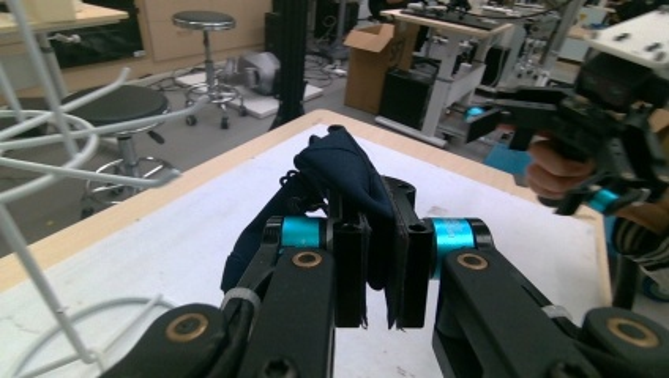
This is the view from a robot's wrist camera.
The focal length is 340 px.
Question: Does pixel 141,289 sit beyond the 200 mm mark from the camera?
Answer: yes

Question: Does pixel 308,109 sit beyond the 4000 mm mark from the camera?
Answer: no

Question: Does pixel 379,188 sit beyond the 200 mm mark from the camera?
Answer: no

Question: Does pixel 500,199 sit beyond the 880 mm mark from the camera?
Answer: no

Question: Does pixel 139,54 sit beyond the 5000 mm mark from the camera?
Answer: no

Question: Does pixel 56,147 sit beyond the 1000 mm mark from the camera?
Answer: yes

